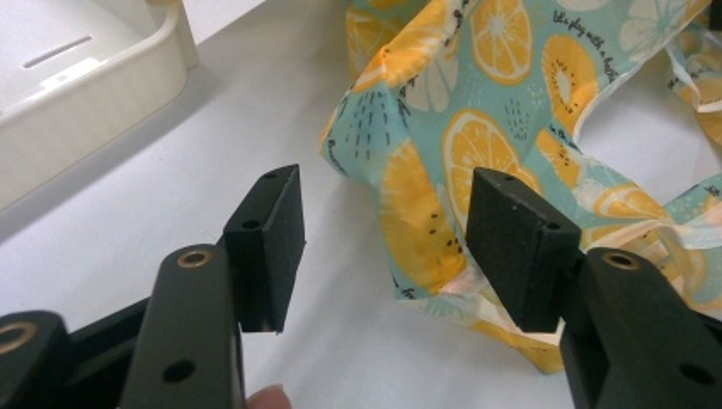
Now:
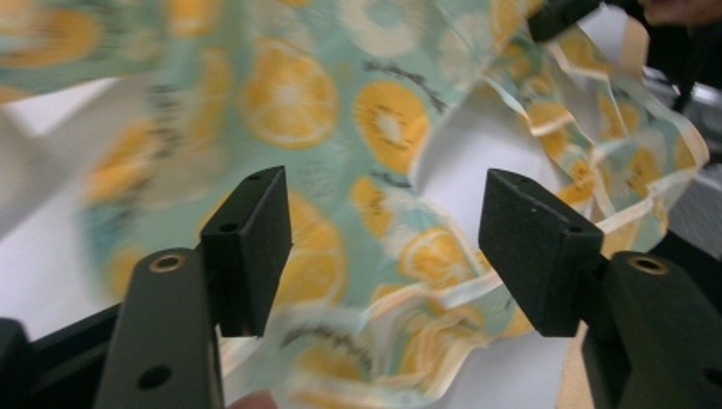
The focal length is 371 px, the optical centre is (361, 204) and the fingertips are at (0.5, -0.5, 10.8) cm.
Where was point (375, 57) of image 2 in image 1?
[564, 8]
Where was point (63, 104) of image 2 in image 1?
[225, 15]
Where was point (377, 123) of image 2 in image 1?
[556, 78]
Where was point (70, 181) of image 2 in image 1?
[221, 94]
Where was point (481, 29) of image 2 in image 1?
[677, 0]
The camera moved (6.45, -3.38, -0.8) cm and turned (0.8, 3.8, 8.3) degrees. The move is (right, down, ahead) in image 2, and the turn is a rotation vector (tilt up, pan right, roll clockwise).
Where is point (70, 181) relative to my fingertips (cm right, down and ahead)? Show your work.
Same point in image 1: (221, 94)
Lens distortion: small
With the camera's turn undone = (221, 94) rotated by (-0.8, -3.8, -8.3) degrees = (178, 120)
Shift in x = 178 - 70 = 108 px
Pixels from centre = 178 - 361 = -183 px
Depth = (focal length * move right - pixels from centre * move ahead) / shift = (371 * 6.45 - (-183) * (-0.8)) / 108 = (2392.95 - 146.4) / 108 = 2246.55 / 108 = 20.8 cm
Right of the camera ~ -16.5 cm
Down from the camera ~ -1.3 cm
From the fingertips = (right, down, depth) - fingertips = (-16.5, -1.3, 20.8) - (0.5, -0.5, 10.8) = (-17.0, -0.8, 10.0) cm
Would the fingertips close on that exact spot? no
